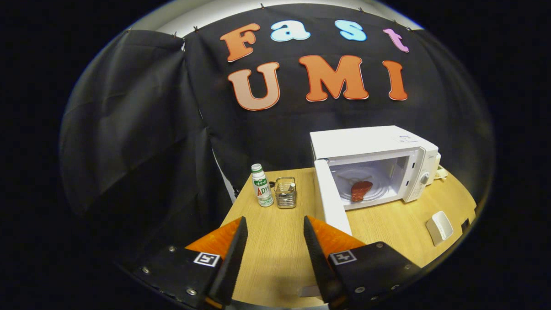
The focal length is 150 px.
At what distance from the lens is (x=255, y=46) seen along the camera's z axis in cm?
63.8

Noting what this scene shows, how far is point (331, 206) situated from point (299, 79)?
0.745m

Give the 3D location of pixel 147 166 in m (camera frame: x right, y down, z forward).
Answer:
(-0.587, 0.057, 0.495)

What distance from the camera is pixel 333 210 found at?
7.51 inches

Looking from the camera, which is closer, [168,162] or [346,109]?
[168,162]

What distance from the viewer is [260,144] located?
938 millimetres

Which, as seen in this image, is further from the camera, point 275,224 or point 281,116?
point 281,116

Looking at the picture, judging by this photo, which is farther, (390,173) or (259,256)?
(390,173)

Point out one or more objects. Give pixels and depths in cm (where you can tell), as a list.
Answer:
- green label [262, 185]: 51.7 cm
- wooden table [274, 243]: 37.8 cm
- white microwave [373, 145]: 37.2 cm
- small wire basket [286, 193]
- small white dish [439, 227]

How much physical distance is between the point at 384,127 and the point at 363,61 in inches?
18.45

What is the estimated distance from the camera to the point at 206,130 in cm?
89.0

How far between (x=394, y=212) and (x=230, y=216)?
24.39 inches

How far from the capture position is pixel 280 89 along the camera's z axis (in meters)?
0.750

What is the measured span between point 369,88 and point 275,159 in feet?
2.538

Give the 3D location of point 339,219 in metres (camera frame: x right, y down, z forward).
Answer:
(0.087, 0.099, 0.171)

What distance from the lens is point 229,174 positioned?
1.022m

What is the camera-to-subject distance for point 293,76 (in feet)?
2.285

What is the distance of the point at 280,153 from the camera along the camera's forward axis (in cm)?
93.4
